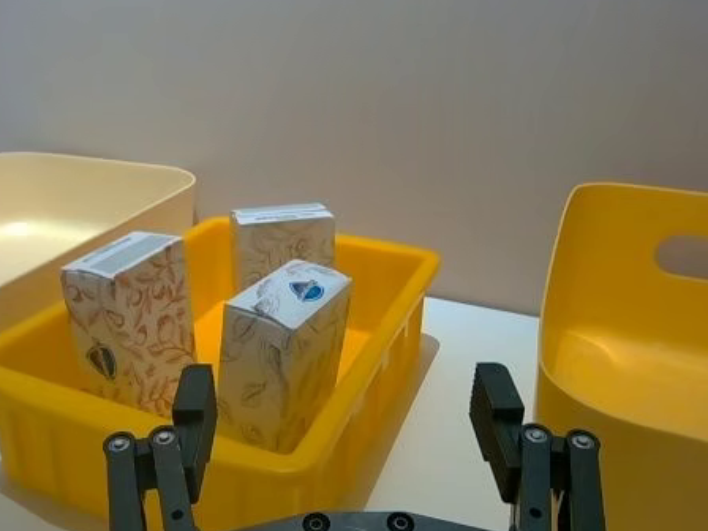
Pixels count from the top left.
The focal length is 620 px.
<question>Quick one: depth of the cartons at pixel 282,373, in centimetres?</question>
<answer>The depth is 26.5 cm.</answer>
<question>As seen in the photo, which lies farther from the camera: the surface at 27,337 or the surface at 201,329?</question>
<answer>The surface at 201,329 is further.</answer>
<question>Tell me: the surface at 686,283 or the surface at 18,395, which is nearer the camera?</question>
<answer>Going with the surface at 18,395.</answer>
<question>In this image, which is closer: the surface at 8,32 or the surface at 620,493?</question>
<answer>the surface at 620,493</answer>
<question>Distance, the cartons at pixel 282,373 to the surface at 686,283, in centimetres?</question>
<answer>It's about 31.2 cm.</answer>
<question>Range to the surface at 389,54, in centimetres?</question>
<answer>47.2 cm, roughly.</answer>
